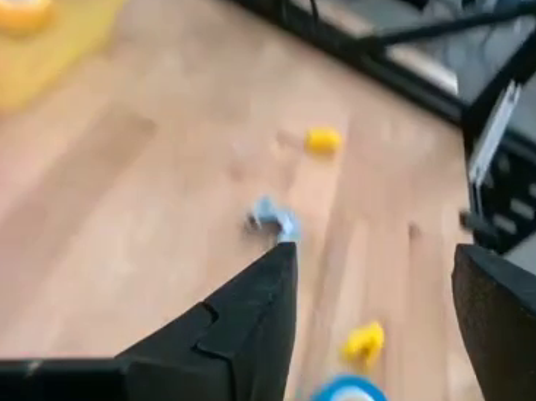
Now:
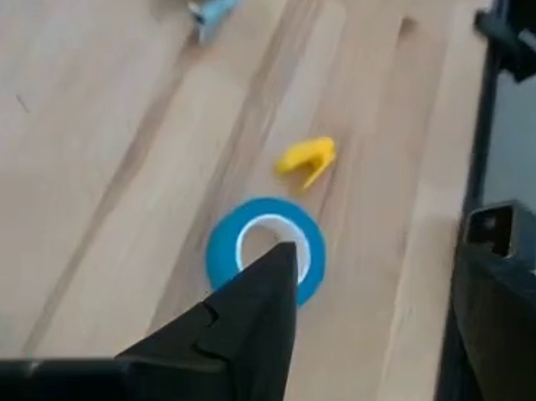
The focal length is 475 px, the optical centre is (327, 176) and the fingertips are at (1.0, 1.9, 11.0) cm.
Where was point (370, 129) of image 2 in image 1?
[403, 318]
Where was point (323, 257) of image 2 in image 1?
out of view
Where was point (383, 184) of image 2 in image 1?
[422, 359]
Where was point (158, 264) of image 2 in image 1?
out of view
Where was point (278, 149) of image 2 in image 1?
[341, 338]
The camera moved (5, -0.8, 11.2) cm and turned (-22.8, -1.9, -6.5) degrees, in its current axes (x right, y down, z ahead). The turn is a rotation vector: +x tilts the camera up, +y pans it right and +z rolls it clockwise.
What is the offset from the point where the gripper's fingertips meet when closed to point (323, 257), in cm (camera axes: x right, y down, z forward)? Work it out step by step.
Same point in image 1: out of view, so can't triangulate
Depth: about 26.6 cm
Right of the camera = (x - centre x) * depth / focal length = (323 - 327) * 26.6 / 475 = -0.2 cm
Down from the camera = (y - centre y) * depth / focal length = (257 - 176) * 26.6 / 475 = 4.5 cm
Offset = (right, down, depth) - fingertips = (-0.2, 4.5, 26.6) - (1.0, 1.9, 11.0) = (-1.2, 2.6, 15.6) cm
Would closing now pinch that exact spot? no
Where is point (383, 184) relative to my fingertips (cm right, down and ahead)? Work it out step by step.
Same point in image 1: (422, 359)
Lens distortion: small
Without the rotation = (422, 359) rotated by (22.8, 1.9, 6.5) degrees = (422, 172)
Disparity in x = 422 - 383 = 39 px
Pixels from centre = 422 - 327 = 95 px
Depth = (focal length * move right - pixels from centre * move ahead) / disparity = (475 * 5 - 95 * 11.2) / 39 = (2375 - 1064) / 39 = 1311 / 39 = 33.6 cm
Right of the camera = (x - centre x) * depth / focal length = (383 - 327) * 33.6 / 475 = 4.0 cm
Down from the camera = (y - centre y) * depth / focal length = (184 - 176) * 33.6 / 475 = 0.6 cm
Offset = (right, down, depth) - fingertips = (4.0, 0.6, 33.6) - (1.0, 1.9, 11.0) = (3.0, -1.3, 22.6) cm
Would closing now pinch that exact spot? no
